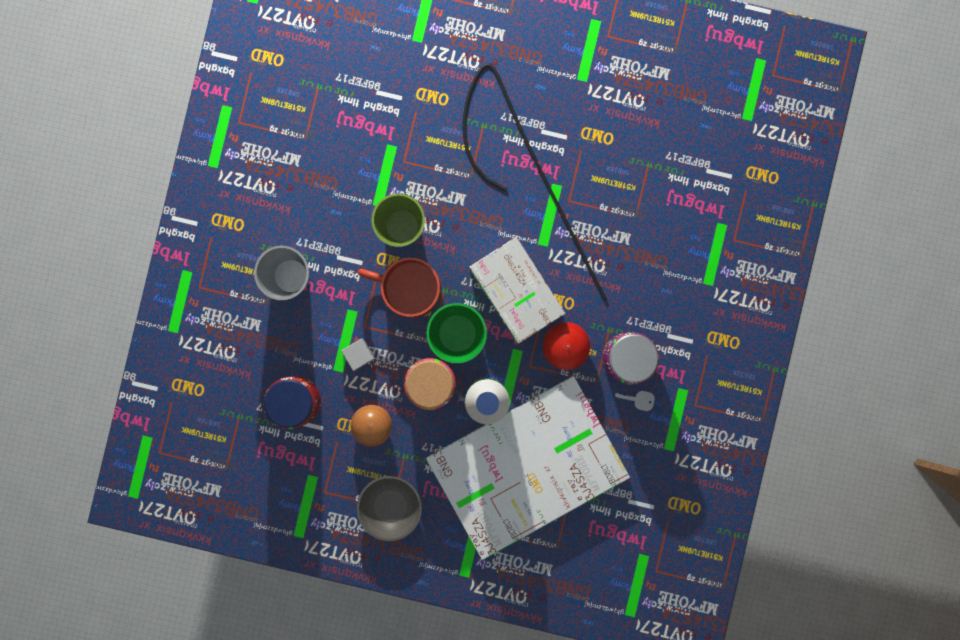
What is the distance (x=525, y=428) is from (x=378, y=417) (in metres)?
0.202

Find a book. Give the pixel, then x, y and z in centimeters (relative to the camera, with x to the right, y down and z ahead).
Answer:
[528, 468], at (6.6, 20.3, 217.1)

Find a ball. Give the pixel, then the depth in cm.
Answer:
[371,425], 214.3 cm

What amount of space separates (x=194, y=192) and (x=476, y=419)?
0.513 m

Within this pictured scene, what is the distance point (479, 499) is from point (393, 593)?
0.180 metres

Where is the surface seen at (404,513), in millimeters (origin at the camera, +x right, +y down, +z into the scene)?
(-104, 267, 2194)

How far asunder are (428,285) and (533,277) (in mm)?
158

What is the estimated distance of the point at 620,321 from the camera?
2202 millimetres

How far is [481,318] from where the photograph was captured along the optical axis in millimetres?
2122

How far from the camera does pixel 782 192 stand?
220.5 centimetres

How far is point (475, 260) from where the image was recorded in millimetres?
2203

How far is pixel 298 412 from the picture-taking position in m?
2.097

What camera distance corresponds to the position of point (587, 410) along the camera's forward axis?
2172 mm

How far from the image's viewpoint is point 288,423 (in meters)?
2.097

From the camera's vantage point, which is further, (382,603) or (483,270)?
(382,603)

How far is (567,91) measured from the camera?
7.241 feet

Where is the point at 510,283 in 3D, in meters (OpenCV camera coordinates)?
(0.041, -0.049, 2.133)

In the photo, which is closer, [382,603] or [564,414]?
[564,414]

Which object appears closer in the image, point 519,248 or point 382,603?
point 519,248
